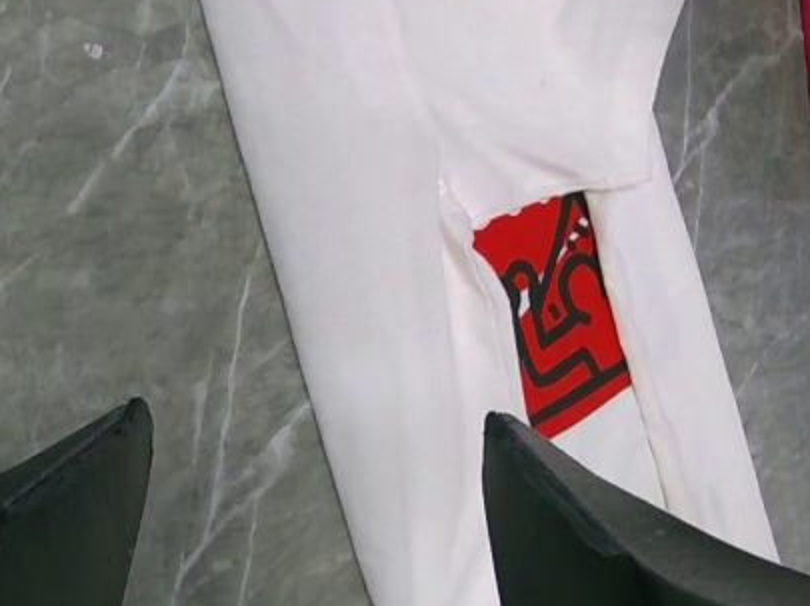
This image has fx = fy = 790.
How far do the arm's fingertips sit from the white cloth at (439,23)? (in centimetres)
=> roughly 30.4cm
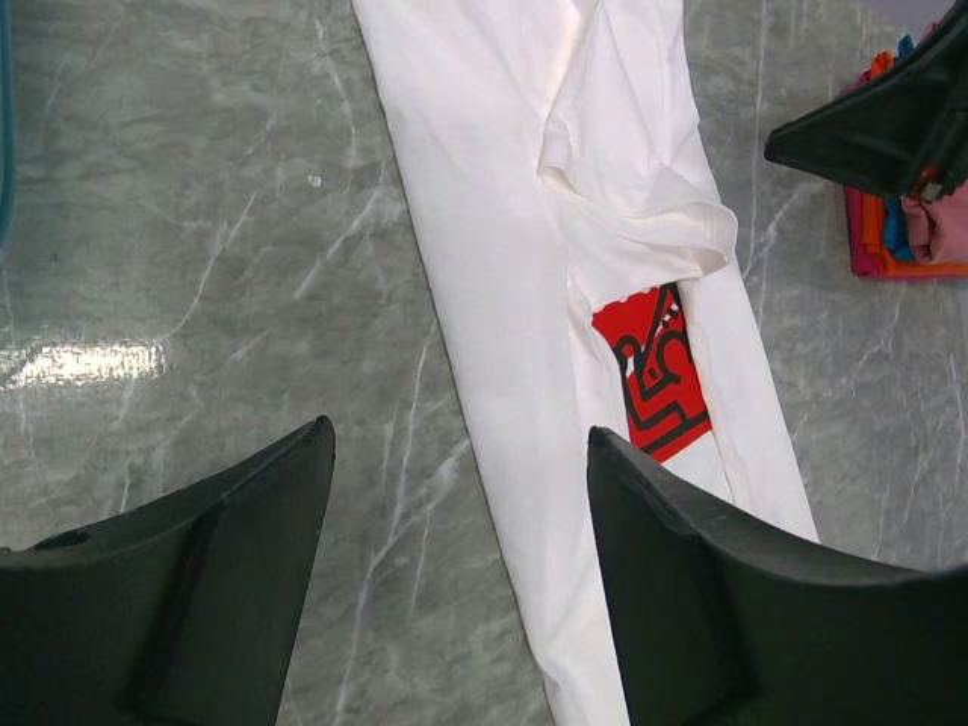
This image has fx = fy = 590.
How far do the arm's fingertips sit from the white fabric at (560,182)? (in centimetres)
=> roughly 29.2cm
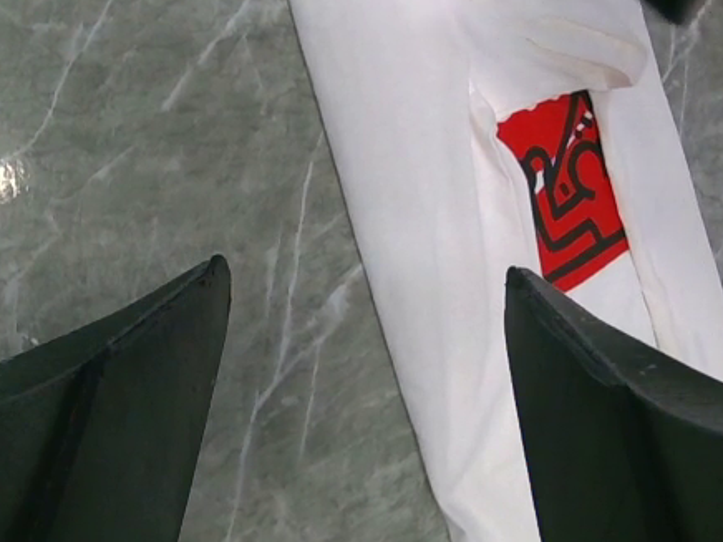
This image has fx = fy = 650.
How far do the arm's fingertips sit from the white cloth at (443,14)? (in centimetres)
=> roughly 26.8cm
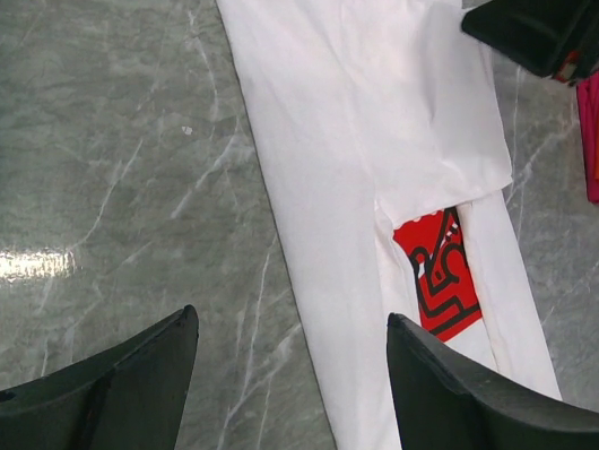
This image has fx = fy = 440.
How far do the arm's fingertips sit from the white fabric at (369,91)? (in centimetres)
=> roughly 31.9cm
